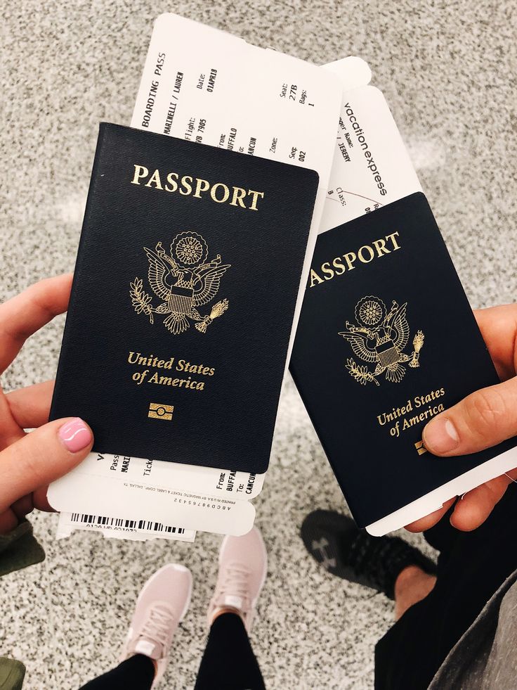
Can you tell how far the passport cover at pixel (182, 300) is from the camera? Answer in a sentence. Relative to the camera, the passport cover at pixel (182, 300) sits at a depth of 24.7cm.
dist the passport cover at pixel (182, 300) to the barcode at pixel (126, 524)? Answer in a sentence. The actual distance between the passport cover at pixel (182, 300) and the barcode at pixel (126, 524) is close to 9.4cm.
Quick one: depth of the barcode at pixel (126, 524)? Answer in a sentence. The barcode at pixel (126, 524) sits 25.3cm from the camera.
